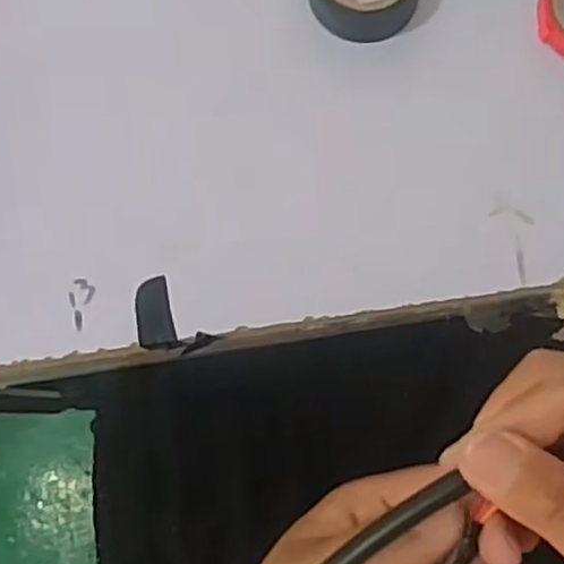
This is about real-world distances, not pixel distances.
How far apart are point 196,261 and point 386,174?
4.86 inches

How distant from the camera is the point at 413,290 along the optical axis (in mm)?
460

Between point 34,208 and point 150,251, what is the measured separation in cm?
6.6

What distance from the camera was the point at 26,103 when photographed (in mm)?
400

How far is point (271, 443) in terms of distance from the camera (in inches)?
20.14

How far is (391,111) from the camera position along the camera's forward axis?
1.460 ft

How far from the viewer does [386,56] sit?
0.437 metres

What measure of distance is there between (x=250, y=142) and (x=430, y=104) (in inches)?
4.17

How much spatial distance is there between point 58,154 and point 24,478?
0.796m

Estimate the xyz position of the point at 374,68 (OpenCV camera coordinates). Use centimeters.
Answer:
(5.4, -12.1, 43.9)

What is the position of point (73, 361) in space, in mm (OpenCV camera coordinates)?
(-77, 31, 291)

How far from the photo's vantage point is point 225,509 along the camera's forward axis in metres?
0.482

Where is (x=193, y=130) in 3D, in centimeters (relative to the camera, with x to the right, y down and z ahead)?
(-4.9, -8.4, 44.2)

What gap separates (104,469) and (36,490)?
63.1 centimetres

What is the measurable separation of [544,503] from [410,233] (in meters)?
0.271

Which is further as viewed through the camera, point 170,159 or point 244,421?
point 244,421

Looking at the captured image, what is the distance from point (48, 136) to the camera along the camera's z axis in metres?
0.408

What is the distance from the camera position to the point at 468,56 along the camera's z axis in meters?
0.423

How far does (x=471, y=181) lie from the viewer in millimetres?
441
